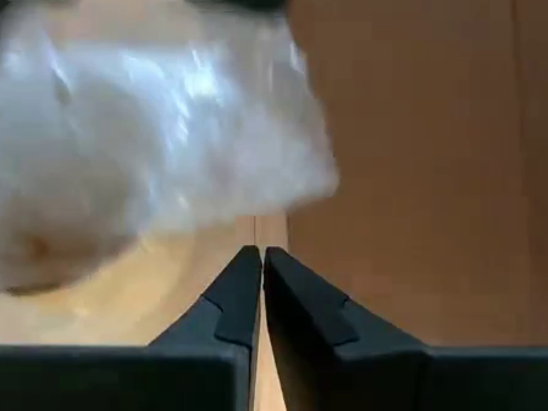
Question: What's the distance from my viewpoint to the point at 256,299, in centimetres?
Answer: That's 7.4 cm.

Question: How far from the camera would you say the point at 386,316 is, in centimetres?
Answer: That's 22.3 cm.

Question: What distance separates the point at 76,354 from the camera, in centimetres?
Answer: That's 3.3 cm.

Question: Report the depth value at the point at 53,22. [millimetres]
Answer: Close to 200 mm.

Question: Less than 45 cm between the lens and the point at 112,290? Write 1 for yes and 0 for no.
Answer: 1

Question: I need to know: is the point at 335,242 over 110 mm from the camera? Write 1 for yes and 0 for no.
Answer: 1

